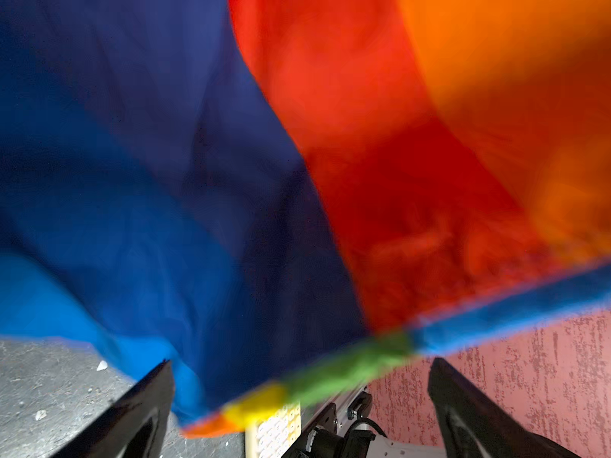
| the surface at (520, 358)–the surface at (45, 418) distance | 820 mm |
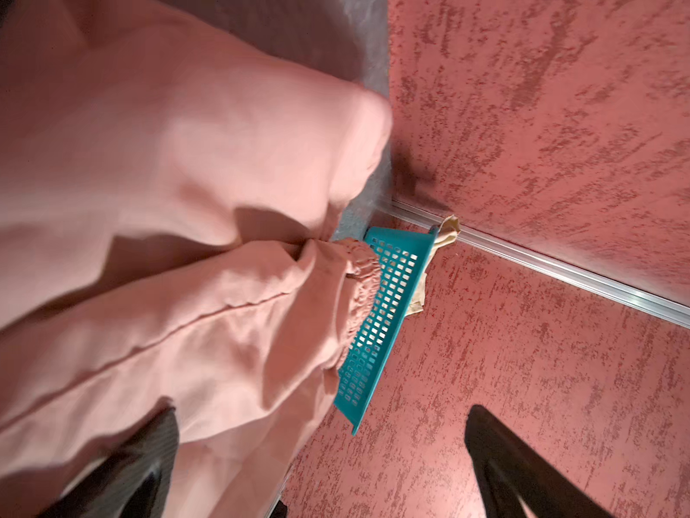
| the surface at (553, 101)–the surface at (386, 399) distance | 705 mm |
